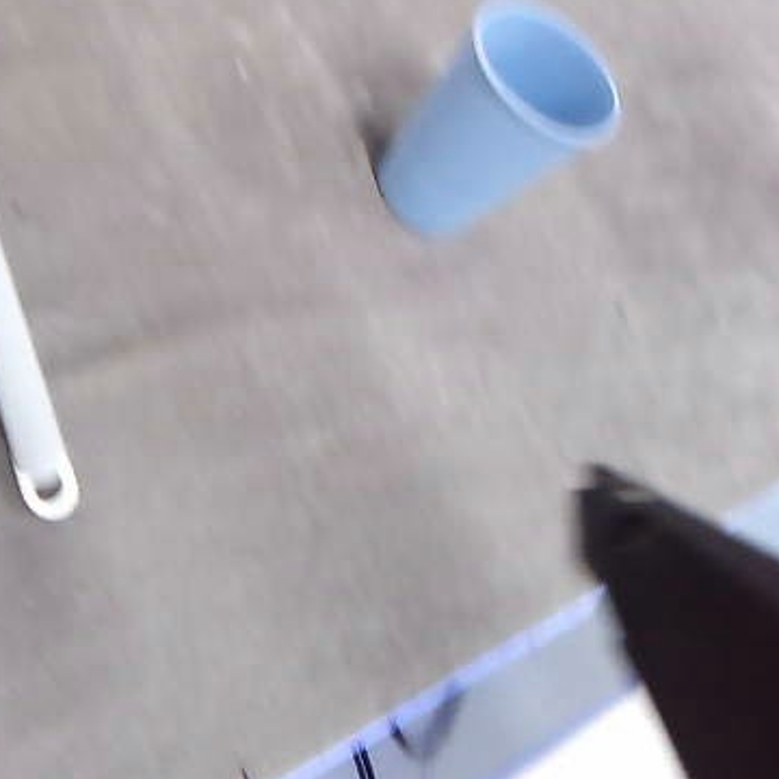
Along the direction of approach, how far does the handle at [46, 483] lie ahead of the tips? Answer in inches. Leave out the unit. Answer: 8.0
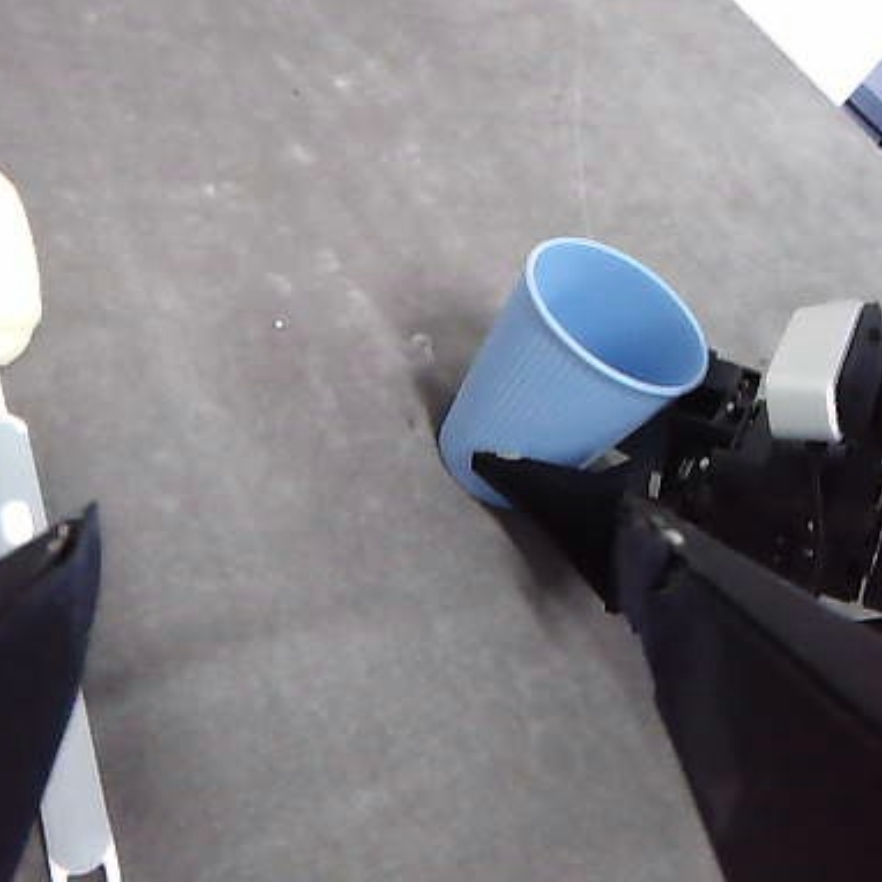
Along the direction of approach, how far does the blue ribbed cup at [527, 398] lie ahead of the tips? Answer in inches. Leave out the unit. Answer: 10.4
